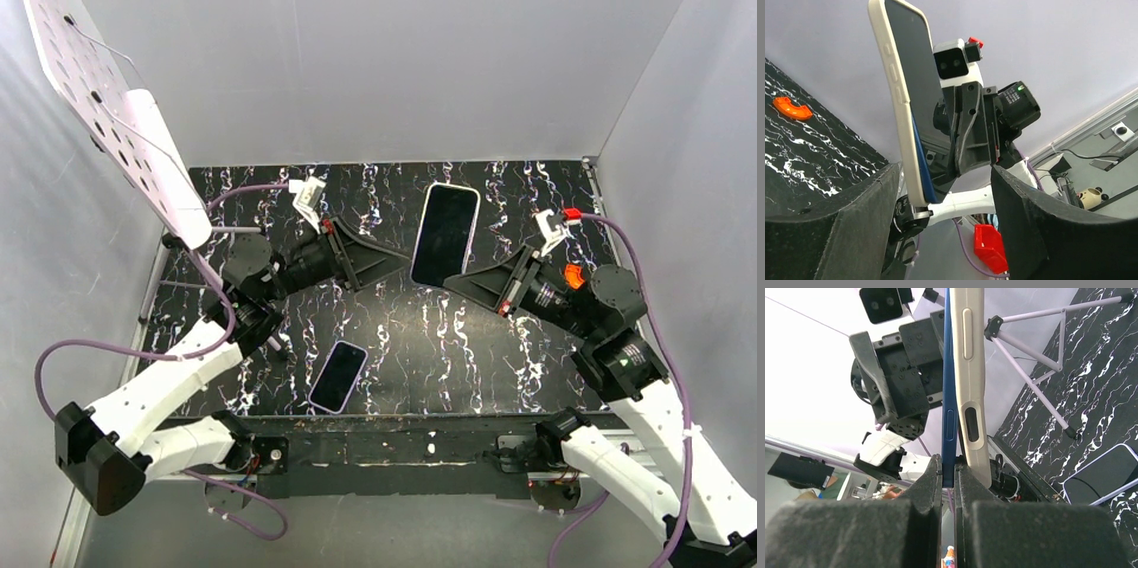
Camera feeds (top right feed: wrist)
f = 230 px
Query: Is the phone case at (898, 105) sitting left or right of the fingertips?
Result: The answer is left.
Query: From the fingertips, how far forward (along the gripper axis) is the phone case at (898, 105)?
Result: 0.034 m ahead.
